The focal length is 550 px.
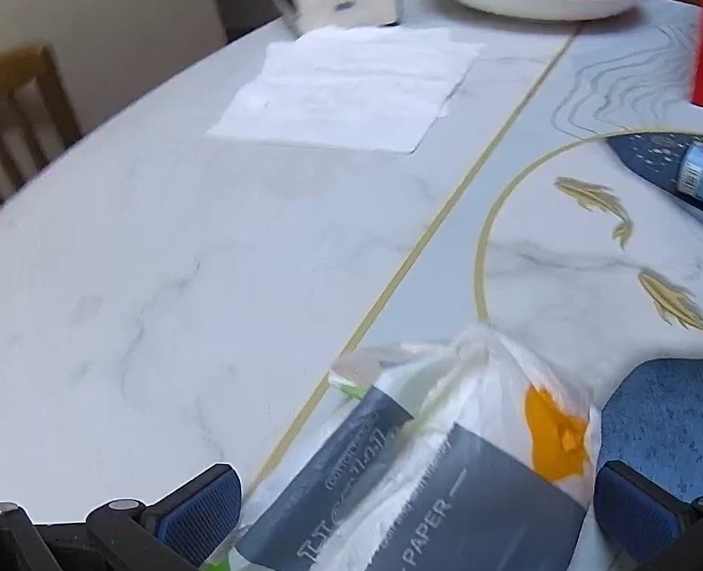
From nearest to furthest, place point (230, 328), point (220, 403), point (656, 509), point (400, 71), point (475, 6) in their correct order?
1. point (656, 509)
2. point (220, 403)
3. point (230, 328)
4. point (400, 71)
5. point (475, 6)

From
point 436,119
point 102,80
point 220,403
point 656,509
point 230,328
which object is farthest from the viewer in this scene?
point 102,80

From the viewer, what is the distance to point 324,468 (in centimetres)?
10.7

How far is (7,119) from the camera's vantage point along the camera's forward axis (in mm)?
800

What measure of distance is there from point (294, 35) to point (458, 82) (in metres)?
0.18

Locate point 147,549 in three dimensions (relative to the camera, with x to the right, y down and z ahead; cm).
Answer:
(-3.4, 4.1, 7.7)

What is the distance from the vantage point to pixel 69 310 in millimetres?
244

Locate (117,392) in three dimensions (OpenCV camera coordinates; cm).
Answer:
(-9.3, 4.0, 20.2)

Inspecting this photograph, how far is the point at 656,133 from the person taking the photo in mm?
269

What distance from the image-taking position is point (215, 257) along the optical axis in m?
0.25

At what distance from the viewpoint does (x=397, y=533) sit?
102 mm

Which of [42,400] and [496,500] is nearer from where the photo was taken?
[496,500]

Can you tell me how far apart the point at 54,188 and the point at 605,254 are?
0.34 metres

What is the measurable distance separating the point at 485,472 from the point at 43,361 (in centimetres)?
20.4

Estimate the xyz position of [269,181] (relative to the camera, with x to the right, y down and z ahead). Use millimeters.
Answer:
(-43, -54, 285)

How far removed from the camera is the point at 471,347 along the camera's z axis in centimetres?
12.2

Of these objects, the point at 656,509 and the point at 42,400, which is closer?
the point at 656,509

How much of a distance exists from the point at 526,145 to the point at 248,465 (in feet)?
0.69

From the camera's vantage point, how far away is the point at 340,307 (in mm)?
212

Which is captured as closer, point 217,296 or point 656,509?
point 656,509

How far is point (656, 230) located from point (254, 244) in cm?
18.0

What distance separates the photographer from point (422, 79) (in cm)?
34.2

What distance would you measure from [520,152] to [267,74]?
208 mm
